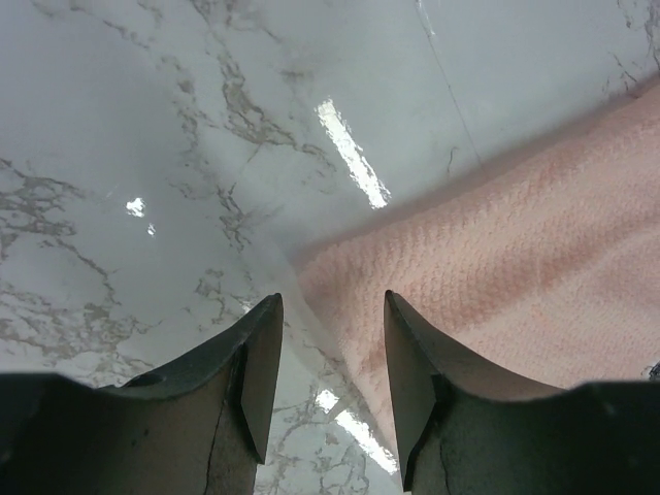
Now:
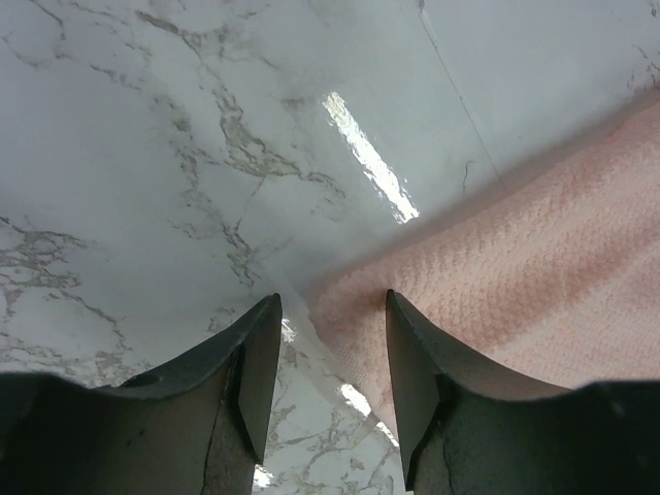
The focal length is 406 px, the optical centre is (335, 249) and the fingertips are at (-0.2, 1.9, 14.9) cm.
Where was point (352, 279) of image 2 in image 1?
[340, 248]
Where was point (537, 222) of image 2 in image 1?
[517, 204]
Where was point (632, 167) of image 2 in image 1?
[604, 159]
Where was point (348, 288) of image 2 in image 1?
[336, 256]
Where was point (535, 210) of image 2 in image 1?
[515, 193]
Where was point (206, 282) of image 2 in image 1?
[198, 242]
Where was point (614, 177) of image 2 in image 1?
[587, 167]
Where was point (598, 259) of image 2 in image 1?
[572, 251]
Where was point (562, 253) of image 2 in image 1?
[539, 242]
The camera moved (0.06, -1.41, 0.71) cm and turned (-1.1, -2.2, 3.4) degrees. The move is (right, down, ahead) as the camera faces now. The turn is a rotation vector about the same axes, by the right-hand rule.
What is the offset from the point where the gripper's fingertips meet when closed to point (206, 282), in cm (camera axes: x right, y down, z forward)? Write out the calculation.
Same point in image 1: (198, 242)
Lens distortion: small
Corrected for the turn = (198, 242) rotated by (1.1, 2.2, -3.4) degrees = (215, 242)
Shift in y = 242 - 282 = -40 px
Pixels from centre = 242 - 249 = -7 px
Depth = (focal length * move down - pixels from centre * move ahead) / shift = (406 * (-1.41) - (-7) * 0.71) / (-40) = (-572.46 - (-4.97)) / (-40) = -567.49 / (-40) = 14.2 cm
Right of the camera = (x - centre x) * depth / focal length = (206 - 335) * 14.2 / 406 = -4.5 cm
Down from the camera = (y - centre y) * depth / focal length = (282 - 249) * 14.2 / 406 = 1.2 cm
Offset = (right, down, depth) - fingertips = (-4.5, 1.2, 14.2) - (-0.2, 1.9, 14.9) = (-4.3, -0.7, -0.7) cm
Between the fingers? maybe
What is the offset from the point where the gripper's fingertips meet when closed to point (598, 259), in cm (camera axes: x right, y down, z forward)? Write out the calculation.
Same point in image 1: (572, 251)
Lens distortion: small
Corrected for the turn = (572, 251) rotated by (1.1, 2.2, -3.4) degrees = (593, 228)
Shift in y = 228 - 259 = -31 px
Pixels from centre = 228 - 249 = -21 px
Depth = (focal length * move down - pixels from centre * move ahead) / shift = (406 * (-1.41) - (-21) * 0.71) / (-31) = (-572.46 - (-14.91)) / (-31) = -557.55 / (-31) = 18.0 cm
Right of the camera = (x - centre x) * depth / focal length = (598 - 335) * 18.0 / 406 = 11.7 cm
Down from the camera = (y - centre y) * depth / focal length = (259 - 249) * 18.0 / 406 = 0.4 cm
Offset = (right, down, depth) - fingertips = (11.7, 0.4, 18.0) - (-0.2, 1.9, 14.9) = (11.9, -1.5, 3.1) cm
Between the fingers? no
